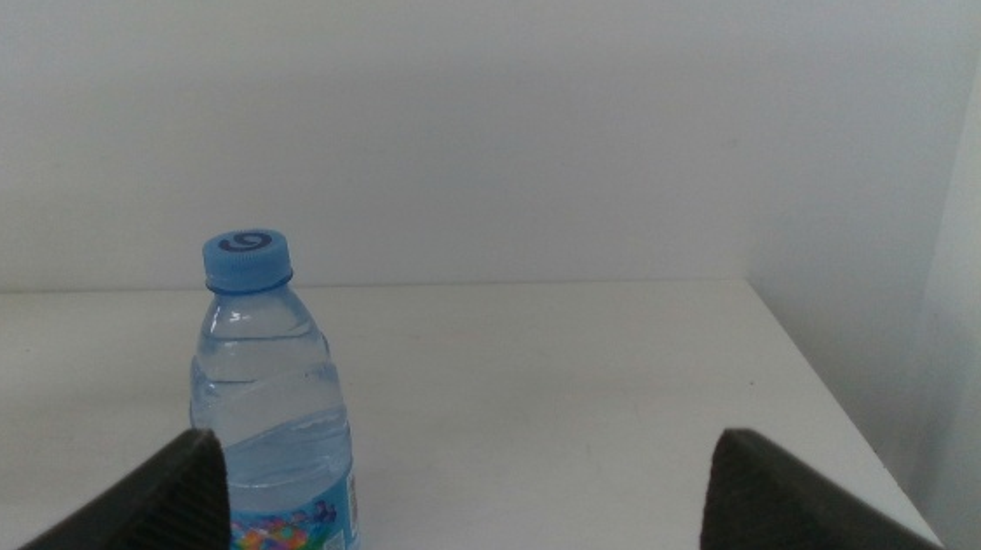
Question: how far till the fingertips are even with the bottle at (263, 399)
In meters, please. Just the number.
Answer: 0.171

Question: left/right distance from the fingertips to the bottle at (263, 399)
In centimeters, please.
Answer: left: 6.9

